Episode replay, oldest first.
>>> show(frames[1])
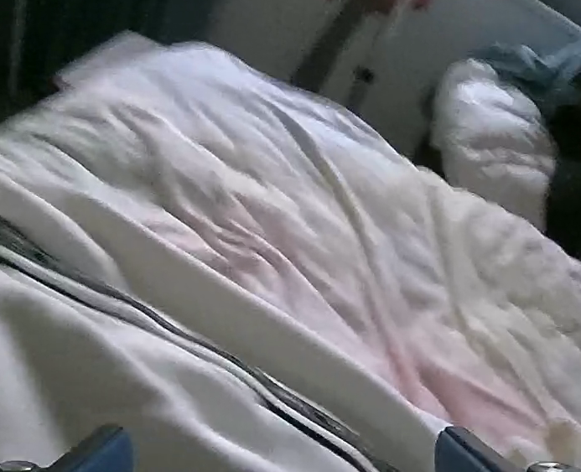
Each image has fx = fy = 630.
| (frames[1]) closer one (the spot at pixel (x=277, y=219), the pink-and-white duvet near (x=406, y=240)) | the spot at pixel (x=277, y=219) |
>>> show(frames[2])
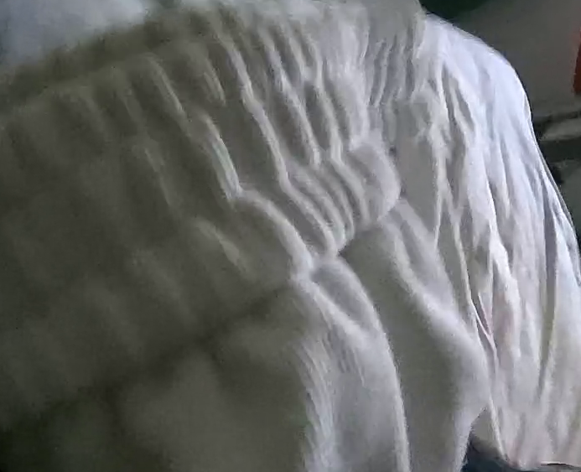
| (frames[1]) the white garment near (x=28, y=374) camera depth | 0.212 m |
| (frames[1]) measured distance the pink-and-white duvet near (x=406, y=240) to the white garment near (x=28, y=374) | 0.435 m |
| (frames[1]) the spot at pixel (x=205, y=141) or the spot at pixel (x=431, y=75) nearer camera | the spot at pixel (x=205, y=141) |
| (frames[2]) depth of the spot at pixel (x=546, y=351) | 0.477 m |
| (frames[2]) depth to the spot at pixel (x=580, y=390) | 0.542 m |
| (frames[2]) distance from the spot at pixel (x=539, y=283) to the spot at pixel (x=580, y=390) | 0.140 m |
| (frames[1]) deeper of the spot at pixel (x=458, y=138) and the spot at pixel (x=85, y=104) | the spot at pixel (x=458, y=138) |
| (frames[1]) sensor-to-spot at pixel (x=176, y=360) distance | 0.271 m |
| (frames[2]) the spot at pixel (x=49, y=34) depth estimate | 0.163 m |
